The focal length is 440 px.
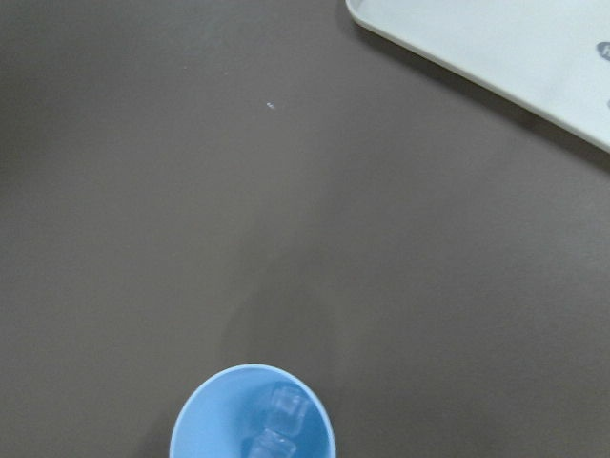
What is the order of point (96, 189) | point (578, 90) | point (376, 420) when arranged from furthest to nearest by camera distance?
point (96, 189) → point (578, 90) → point (376, 420)

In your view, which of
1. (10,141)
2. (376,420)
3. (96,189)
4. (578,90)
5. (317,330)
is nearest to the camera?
(376,420)

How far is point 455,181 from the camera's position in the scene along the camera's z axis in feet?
1.012

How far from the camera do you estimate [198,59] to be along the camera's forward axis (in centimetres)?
37.5

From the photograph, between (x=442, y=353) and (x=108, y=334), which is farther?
(x=108, y=334)

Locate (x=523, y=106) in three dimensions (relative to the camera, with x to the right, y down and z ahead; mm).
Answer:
(156, -87, 316)

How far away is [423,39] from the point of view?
0.346m

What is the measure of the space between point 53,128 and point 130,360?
0.211 m

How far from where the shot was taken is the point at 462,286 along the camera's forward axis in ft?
0.939

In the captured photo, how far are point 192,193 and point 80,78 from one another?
0.530ft

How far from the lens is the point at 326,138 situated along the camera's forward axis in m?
0.334

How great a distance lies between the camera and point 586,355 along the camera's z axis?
10.38 inches

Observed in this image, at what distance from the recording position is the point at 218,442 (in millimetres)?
243

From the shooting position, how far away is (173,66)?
1.235 feet

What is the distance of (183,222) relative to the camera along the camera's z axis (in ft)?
1.079

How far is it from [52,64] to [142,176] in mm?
155

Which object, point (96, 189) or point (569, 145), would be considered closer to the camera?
point (569, 145)

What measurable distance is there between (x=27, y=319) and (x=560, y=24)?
456mm

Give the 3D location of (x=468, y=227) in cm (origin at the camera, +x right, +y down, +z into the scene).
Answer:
(10.9, 0.0, 29.7)

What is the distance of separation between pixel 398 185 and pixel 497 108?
93mm

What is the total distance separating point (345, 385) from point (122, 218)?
205 millimetres

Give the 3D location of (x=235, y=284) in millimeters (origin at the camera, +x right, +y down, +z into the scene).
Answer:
(-49, 40, 308)

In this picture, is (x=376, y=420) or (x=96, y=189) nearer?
(x=376, y=420)
